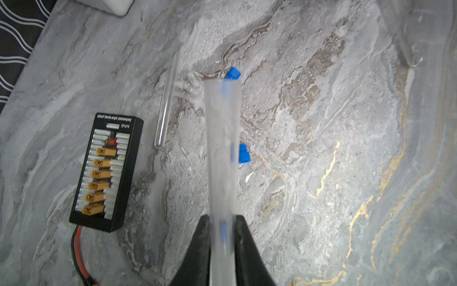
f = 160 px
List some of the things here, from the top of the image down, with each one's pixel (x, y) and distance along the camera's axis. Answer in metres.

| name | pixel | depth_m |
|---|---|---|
| blue plastic cap | [233, 73] | 0.210 |
| blue plastic cap | [244, 157] | 0.191 |
| black parallel charging board | [100, 202] | 0.214 |

